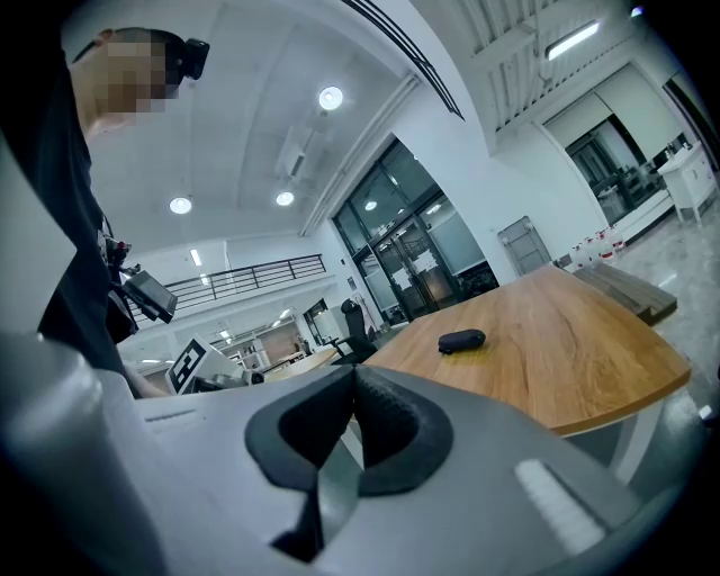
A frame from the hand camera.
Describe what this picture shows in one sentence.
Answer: A wide-angle view past a gripper's dark fingertips shows a table with a small black object on it in a bright, high-ceilinged indoor space, with a person standing at the left.
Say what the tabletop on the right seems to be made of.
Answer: It seems to be made of wood, or something with a wood-grain finish.
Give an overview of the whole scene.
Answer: The scene is a large white-walled room with a high ceiling, round and strip lights, and a railing along an upper level. A table with a small dark object on it stands to the right, with dark-framed glass doors behind it. A person in dark clothing with a device strapped to their head is at the left, and a gripper fills the foreground.
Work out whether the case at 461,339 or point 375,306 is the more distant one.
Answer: point 375,306
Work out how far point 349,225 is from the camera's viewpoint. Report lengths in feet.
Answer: about 17.5 feet
